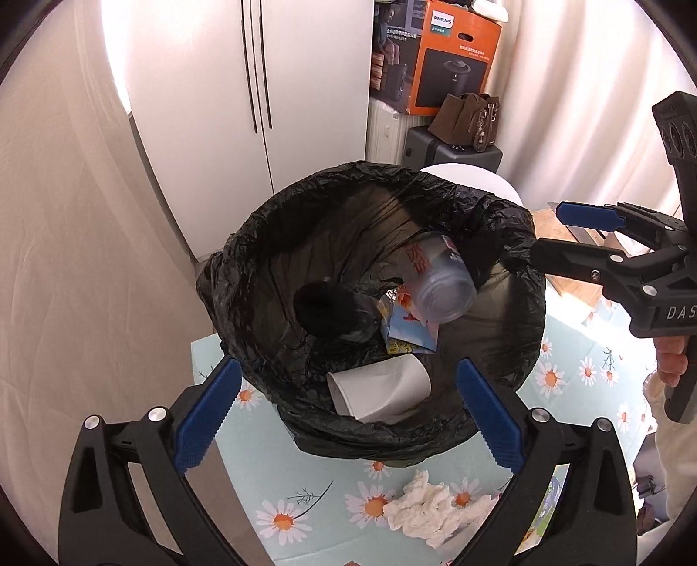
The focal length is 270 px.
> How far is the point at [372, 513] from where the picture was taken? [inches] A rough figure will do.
8 in
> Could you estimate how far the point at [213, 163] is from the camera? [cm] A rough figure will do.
95 cm
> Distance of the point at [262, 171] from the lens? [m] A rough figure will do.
1.10 m
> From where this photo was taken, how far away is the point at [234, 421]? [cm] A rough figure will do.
27 cm
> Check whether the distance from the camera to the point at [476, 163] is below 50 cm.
no
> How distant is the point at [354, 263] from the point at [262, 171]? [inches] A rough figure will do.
39 in
